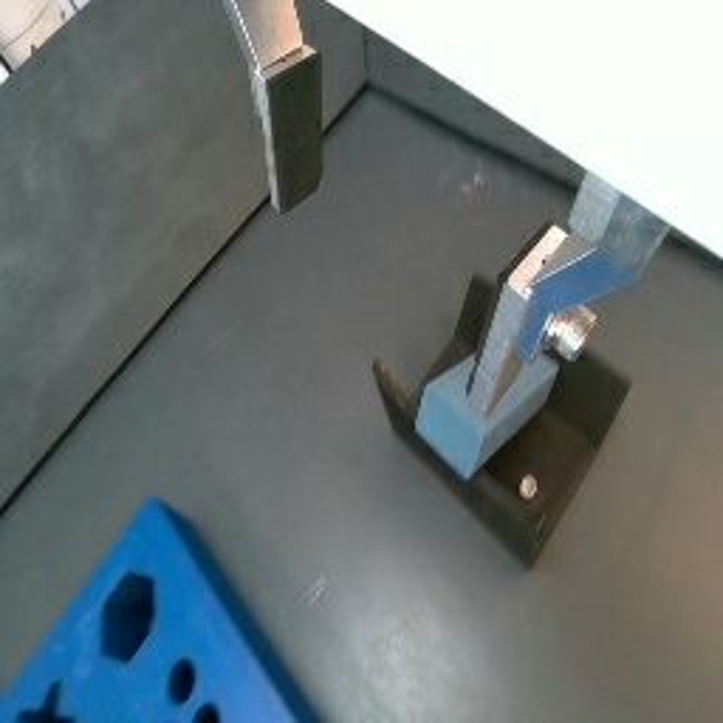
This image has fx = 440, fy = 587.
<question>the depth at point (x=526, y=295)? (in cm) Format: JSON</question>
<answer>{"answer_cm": 9.7}</answer>
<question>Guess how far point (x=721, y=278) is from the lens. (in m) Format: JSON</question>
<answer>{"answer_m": 0.322}</answer>
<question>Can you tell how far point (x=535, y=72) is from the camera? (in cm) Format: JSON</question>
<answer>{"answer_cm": 7.2}</answer>
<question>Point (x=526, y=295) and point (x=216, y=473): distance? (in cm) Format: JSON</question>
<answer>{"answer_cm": 32.4}</answer>
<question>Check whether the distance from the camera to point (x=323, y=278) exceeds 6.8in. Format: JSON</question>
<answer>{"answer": true}</answer>
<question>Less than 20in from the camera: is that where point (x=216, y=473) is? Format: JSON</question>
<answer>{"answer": true}</answer>
